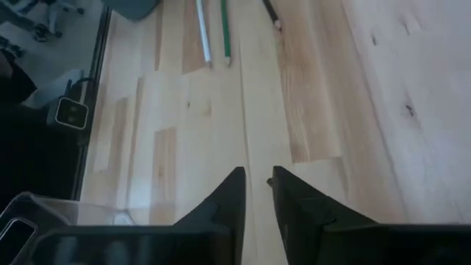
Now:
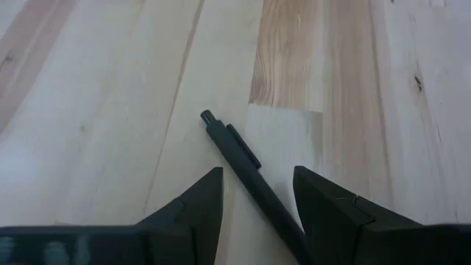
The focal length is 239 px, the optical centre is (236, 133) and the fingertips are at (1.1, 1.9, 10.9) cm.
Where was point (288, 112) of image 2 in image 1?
[319, 162]
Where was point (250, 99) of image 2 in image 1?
[293, 160]
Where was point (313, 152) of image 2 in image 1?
[342, 186]
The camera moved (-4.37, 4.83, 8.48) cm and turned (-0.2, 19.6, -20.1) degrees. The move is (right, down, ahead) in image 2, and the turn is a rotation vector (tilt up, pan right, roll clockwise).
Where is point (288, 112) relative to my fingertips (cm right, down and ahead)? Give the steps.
Match in image 1: (319, 162)
Lens distortion: small
Corrected for the turn = (319, 162) rotated by (0.2, -19.6, 20.1) degrees = (222, 171)
Shift in x = 222 − 288 = -66 px
Pixels from centre = 222 − 236 = -14 px
Depth = (focal length × move right − pixels from centre × move ahead) ÷ shift = (239 × (-4.37) − (-14) × 8.48) ÷ (-66) = (-1044.43 − (-118.72)) ÷ (-66) = -925.71 ÷ (-66) = 14.0 cm
Right of the camera = (x − centre x) × depth ÷ focal length = (288 − 236) × 14.0 ÷ 239 = 3.0 cm
Down from the camera = (y − centre y) × depth ÷ focal length = (112 − 133) × 14.0 ÷ 239 = -1.2 cm
Offset = (right, down, depth) − fingertips = (3.0, -1.2, 14.0) − (1.1, 1.9, 10.9) = (1.9, -3.1, 3.1) cm
Would closing now pinch that exact spot? no
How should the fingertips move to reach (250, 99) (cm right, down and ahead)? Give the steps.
Match in image 1: (293, 160)
Lens distortion: small
Corrected for the turn = (293, 160) rotated by (0.2, -19.6, 20.1) degrees = (199, 162)
Shift in y = 162 − 99 = 63 px
Pixels from centre = 162 − 133 = 29 px
Depth = (focal length × move down − pixels from centre × move ahead) ÷ shift = (239 × 4.83 − 29 × 8.48) ÷ 63 = (1154.37 − 245.92) ÷ 63 = 908.45 ÷ 63 = 14.4 cm
Right of the camera = (x − centre x) × depth ÷ focal length = (250 − 236) × 14.4 ÷ 239 = 0.8 cm
Down from the camera = (y − centre y) × depth ÷ focal length = (99 − 133) × 14.4 ÷ 239 = -2.0 cm
Offset = (right, down, depth) − fingertips = (0.8, -2.0, 14.4) − (1.1, 1.9, 10.9) = (-0.3, -3.9, 3.5) cm
Would closing now pinch that exact spot? no
